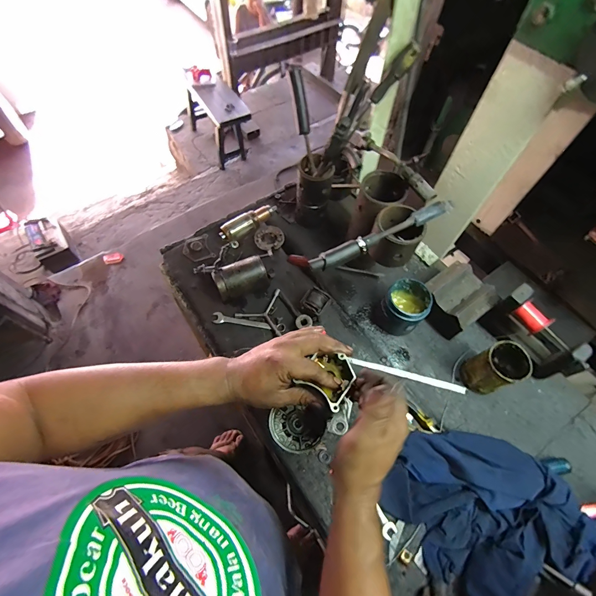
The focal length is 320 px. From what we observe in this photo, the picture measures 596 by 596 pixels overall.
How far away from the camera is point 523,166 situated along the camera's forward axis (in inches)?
36.60

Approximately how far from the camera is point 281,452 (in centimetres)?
62.9

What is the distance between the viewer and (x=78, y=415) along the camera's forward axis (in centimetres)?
36.3

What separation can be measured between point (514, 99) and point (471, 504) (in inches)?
28.68

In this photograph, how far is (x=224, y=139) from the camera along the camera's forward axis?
249.6cm

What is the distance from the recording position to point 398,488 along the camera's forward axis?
578 millimetres

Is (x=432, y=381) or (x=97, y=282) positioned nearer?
(x=432, y=381)

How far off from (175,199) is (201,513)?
2.388 metres

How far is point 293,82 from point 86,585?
75.1 centimetres

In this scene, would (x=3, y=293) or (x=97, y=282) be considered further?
(x=97, y=282)

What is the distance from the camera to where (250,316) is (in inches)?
29.59

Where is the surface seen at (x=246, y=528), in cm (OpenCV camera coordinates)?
(-5.2, 23.3, 32.7)

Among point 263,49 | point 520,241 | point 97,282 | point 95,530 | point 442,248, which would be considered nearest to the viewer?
point 95,530

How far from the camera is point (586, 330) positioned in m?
0.913

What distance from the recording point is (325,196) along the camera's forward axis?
0.764 metres

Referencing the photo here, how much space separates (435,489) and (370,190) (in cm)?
57.2

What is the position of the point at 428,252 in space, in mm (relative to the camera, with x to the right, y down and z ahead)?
(325, -113, 803)

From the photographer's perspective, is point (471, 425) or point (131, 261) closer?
point (471, 425)

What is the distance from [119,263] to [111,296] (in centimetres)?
20.7

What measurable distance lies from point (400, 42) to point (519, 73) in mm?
224

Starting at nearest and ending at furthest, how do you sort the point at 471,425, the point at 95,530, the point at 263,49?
1. the point at 95,530
2. the point at 471,425
3. the point at 263,49

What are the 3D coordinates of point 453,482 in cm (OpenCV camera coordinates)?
(26.8, 31.6, 55.6)

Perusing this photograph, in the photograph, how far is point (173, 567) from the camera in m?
0.251
